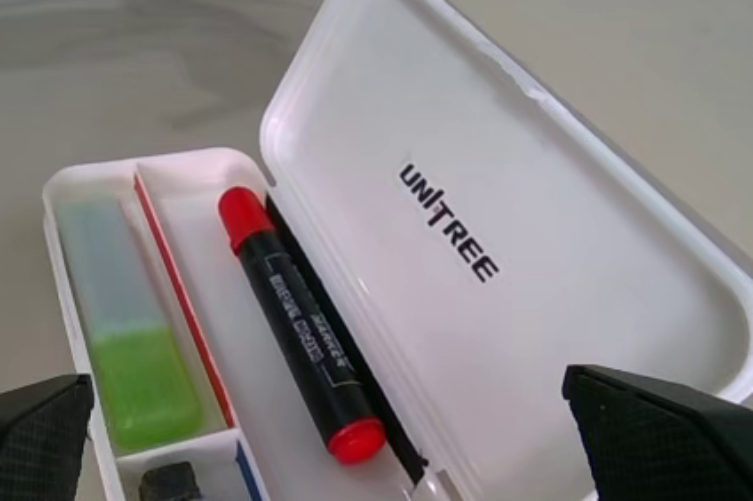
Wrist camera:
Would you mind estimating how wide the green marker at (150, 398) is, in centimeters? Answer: About 2.6 centimeters
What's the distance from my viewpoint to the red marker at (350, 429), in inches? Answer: About 8.2 inches
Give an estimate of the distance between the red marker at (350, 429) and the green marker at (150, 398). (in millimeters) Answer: About 60 millimeters
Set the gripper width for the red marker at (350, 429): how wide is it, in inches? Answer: About 0.7 inches
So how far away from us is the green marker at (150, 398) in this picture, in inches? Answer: About 8.2 inches
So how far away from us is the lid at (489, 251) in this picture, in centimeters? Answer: About 20.7 centimeters
